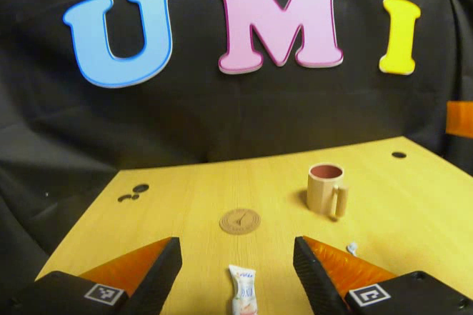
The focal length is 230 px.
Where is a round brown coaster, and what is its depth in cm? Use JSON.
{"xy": [241, 222], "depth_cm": 45.0}
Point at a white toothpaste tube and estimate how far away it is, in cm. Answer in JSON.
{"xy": [244, 301], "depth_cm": 24.7}
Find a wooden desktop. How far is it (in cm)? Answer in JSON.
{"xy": [426, 221], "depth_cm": 33.7}
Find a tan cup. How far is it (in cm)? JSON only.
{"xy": [326, 188], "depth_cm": 42.4}
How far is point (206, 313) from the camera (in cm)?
24.2
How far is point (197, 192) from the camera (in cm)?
57.1
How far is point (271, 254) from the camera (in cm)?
35.6
